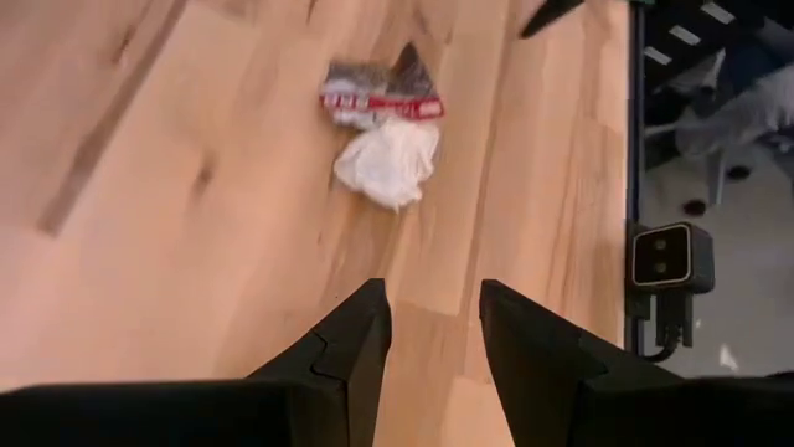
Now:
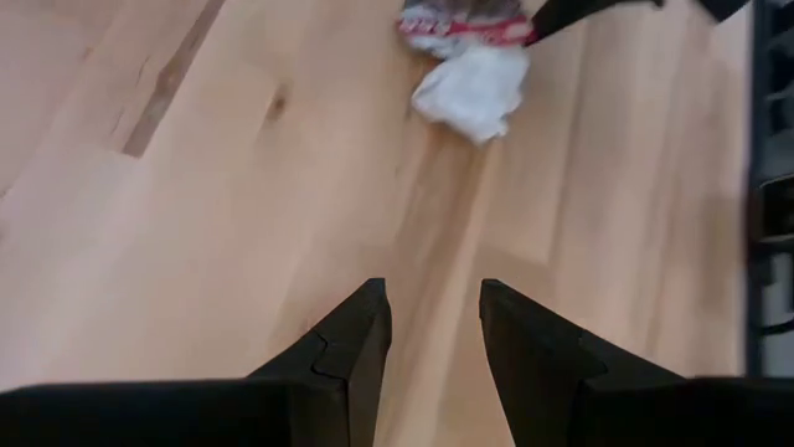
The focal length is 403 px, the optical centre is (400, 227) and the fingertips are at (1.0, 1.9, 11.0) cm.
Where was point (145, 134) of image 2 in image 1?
[64, 208]
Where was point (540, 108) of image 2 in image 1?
[451, 172]
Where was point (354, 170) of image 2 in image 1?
[279, 239]
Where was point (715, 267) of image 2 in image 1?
[603, 305]
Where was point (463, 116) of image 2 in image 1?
[381, 185]
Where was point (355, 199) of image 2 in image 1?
[280, 266]
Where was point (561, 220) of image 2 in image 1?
[472, 274]
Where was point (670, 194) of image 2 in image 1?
[566, 244]
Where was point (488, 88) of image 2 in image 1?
[404, 159]
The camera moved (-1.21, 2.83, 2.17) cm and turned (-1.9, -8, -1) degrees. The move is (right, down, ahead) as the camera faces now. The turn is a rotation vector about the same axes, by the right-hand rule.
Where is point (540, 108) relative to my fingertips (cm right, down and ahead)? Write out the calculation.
In image 1: (451, 172)
Lens distortion: small
With the camera's turn undone = (451, 172) rotated by (1.9, 8, 1) degrees = (511, 158)
Disparity in y = 158 − 108 = 50 px
Pixels from centre = 158 − 227 = -69 px
Depth = (focal length × move down − pixels from centre × move ahead) / disparity = (403 × 2.83 − (-69) × 2.17) / 50 = (1140.49 − (-149.73)) / 50 = 1290.22 / 50 = 25.8 cm
Right of the camera = (x − centre x) × depth / focal length = (540 − 400) × 25.8 / 403 = 9.0 cm
Down from the camera = (y − centre y) × depth / focal length = (108 − 227) × 25.8 / 403 = -7.6 cm
From the fingertips = (right, down, depth) − fingertips = (9.0, -7.6, 25.8) − (1.0, 1.9, 11.0) = (8.0, -9.5, 14.8) cm
Would the fingertips close on that exact spot? no
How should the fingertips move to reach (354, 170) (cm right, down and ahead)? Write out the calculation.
In image 1: (279, 239)
Lens distortion: small
With the camera's turn undone = (279, 239) rotated by (1.9, 8, 1) degrees = (338, 224)
Disparity in y = 224 − 170 = 54 px
Pixels from centre = 224 − 227 = -3 px
Depth = (focal length × move down − pixels from centre × move ahead) / disparity = (403 × 2.83 − (-3) × 2.17) / 54 = (1140.49 − (-6.51)) / 54 = 1147 / 54 = 21.2 cm
Right of the camera = (x − centre x) × depth / focal length = (354 − 400) × 21.2 / 403 = -2.4 cm
Down from the camera = (y − centre y) × depth / focal length = (170 − 227) × 21.2 / 403 = -3.0 cm
From the fingertips = (right, down, depth) − fingertips = (-2.4, -3.0, 21.2) − (1.0, 1.9, 11.0) = (-3.4, -4.9, 10.2) cm
Would the fingertips close on that exact spot? no
